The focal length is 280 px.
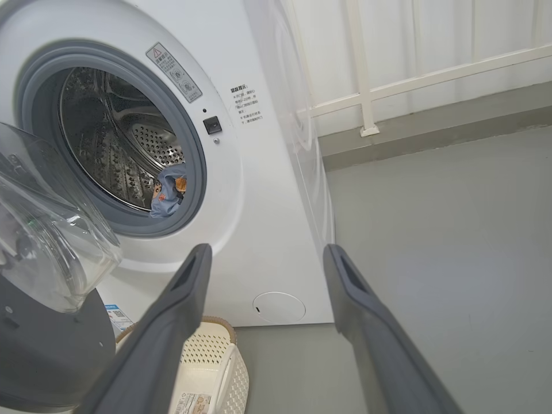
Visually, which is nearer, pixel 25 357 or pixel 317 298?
pixel 25 357

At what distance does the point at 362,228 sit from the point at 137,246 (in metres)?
0.55

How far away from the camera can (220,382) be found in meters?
0.38

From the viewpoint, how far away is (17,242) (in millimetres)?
213

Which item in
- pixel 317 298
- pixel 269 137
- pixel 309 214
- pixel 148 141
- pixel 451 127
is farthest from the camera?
pixel 451 127

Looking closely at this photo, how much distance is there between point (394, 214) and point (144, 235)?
0.63m

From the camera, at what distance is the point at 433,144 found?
1.02 m

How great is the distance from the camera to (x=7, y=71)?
363mm

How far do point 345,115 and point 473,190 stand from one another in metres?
0.48

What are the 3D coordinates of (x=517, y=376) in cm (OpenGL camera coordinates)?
(32.7, -22.9, -38.0)

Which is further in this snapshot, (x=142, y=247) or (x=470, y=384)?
(x=142, y=247)

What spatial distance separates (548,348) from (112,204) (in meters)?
0.74

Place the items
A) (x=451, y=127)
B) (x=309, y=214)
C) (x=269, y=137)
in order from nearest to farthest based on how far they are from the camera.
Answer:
1. (x=269, y=137)
2. (x=309, y=214)
3. (x=451, y=127)

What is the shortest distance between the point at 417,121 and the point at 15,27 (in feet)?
3.77

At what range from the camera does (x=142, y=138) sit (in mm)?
685

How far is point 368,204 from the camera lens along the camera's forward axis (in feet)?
2.77

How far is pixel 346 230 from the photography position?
2.505 feet

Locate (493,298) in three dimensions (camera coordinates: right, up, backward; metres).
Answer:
(0.371, -0.155, -0.487)

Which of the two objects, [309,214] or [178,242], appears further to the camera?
[178,242]

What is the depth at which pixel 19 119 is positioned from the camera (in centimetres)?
40.1

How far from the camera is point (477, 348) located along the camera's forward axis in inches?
16.90

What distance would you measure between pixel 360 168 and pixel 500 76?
58.1cm

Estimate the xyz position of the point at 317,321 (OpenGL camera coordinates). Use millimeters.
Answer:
(77, -212, -520)
